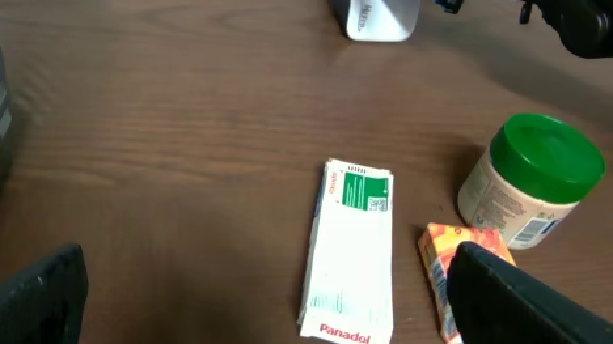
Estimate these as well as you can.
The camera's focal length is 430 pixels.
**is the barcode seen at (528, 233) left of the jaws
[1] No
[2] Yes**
1

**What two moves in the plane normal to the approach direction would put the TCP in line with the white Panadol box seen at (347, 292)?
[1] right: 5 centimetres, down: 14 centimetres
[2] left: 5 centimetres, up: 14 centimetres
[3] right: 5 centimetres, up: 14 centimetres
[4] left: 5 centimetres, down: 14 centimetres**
1

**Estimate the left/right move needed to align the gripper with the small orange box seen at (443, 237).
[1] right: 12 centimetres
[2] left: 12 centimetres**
1

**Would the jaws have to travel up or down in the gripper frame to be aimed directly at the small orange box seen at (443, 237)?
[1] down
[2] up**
1

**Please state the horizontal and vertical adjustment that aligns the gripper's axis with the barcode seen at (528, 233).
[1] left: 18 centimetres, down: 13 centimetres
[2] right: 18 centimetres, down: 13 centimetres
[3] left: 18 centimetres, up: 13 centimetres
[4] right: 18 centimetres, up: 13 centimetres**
2

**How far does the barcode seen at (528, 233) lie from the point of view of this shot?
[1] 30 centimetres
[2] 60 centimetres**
1

